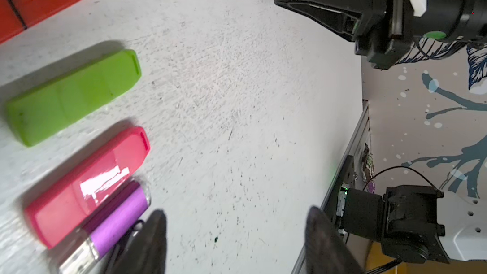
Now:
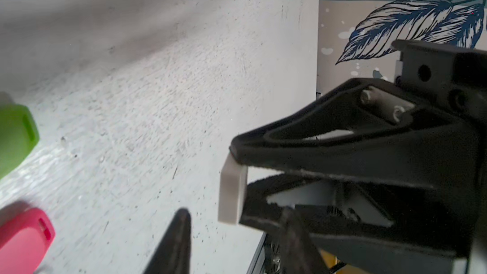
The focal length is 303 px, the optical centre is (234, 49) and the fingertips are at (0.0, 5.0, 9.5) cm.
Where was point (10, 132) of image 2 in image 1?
[126, 64]
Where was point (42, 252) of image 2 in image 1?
[141, 160]
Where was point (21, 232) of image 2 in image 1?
[132, 136]
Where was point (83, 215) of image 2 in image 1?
[165, 146]
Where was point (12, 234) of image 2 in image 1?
[127, 136]
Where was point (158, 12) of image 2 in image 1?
out of view
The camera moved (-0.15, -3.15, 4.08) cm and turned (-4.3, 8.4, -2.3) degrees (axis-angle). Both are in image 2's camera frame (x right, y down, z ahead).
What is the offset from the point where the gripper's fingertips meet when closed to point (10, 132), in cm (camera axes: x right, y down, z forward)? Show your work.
Same point in image 1: (126, 64)
Lens distortion: small
Without the rotation = (126, 64) rotated by (4.3, -8.4, 2.3) degrees = (73, 36)
Disparity in y = 36 − 132 = -96 px
Pixels from centre = 36 − 49 = -13 px
Depth = (focal length × move down − pixels from centre × move ahead) / disparity = (303 × (-3.15) − (-13) × 4.08) / (-96) = (-954.45 − (-53.04)) / (-96) = -901.41 / (-96) = 9.4 cm
Right of the camera ≈ -7.0 cm
Down from the camera ≈ 2.4 cm
From the fingertips = (right, down, depth) − fingertips = (-7.0, 2.4, 9.4) − (0.0, 5.0, 9.5) = (-7.0, -2.6, -0.1) cm
If I closed now, would that point be between the fingertips? no
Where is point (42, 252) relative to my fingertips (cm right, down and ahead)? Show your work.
Same point in image 1: (141, 160)
Lens distortion: small
Without the rotation = (141, 160) rotated by (4.3, -8.4, 2.3) degrees = (89, 136)
Disparity in y = 136 − 252 = -116 px
Pixels from centre = 136 − 49 = 87 px
Depth = (focal length × move down − pixels from centre × move ahead) / disparity = (303 × (-3.15) − 87 × 4.08) / (-116) = (-954.45 − 354.96) / (-116) = -1309.41 / (-116) = 11.3 cm
Right of the camera ≈ -7.2 cm
Down from the camera ≈ 7.1 cm
From the fingertips = (right, down, depth) − fingertips = (-7.2, 7.1, 11.3) − (0.0, 5.0, 9.5) = (-7.2, 2.1, 1.8) cm
If I closed now, would that point be between the fingertips? no
